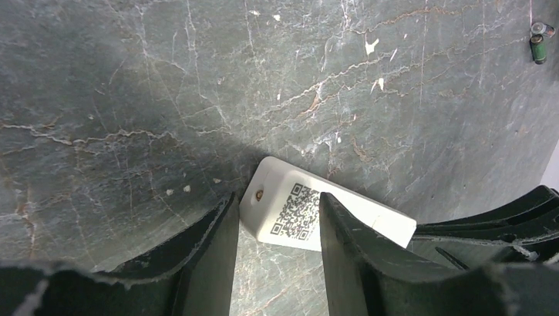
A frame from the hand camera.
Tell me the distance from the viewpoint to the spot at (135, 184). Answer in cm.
12.1 cm
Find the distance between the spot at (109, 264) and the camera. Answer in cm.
12.5 cm
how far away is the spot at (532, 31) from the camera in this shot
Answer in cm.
31.0 cm
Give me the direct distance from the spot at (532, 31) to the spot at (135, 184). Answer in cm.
37.1 cm
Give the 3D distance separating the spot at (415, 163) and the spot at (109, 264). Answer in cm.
21.6 cm
